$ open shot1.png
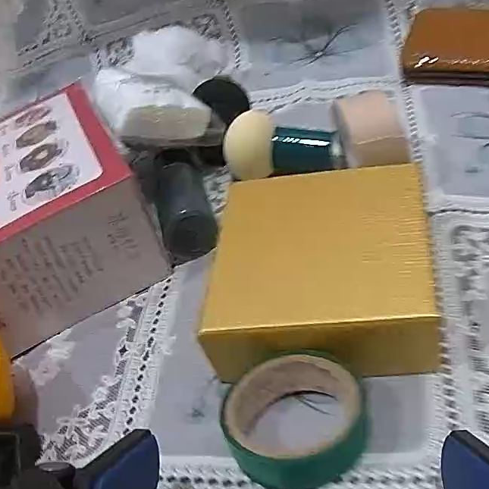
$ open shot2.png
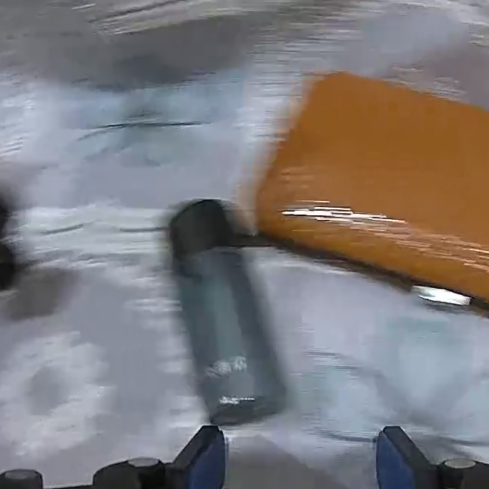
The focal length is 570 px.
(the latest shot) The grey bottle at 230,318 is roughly 0.027 m across.
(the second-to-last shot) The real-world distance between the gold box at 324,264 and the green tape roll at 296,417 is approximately 0.056 m.
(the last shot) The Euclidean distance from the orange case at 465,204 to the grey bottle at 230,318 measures 0.085 m.
